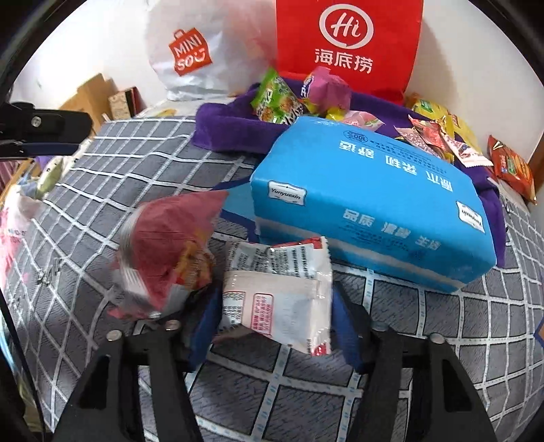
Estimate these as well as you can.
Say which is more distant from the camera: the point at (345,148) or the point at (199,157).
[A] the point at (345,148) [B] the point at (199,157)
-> [B]
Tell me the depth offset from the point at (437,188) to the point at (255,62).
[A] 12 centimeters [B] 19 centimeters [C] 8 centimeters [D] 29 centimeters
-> [B]
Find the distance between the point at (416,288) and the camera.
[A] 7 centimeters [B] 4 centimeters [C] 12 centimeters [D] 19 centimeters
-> [C]
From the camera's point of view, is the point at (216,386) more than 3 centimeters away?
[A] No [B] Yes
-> [B]
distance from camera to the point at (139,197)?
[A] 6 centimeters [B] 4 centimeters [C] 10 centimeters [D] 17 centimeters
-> [D]
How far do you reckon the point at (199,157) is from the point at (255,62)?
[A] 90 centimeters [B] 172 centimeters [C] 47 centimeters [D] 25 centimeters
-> [D]
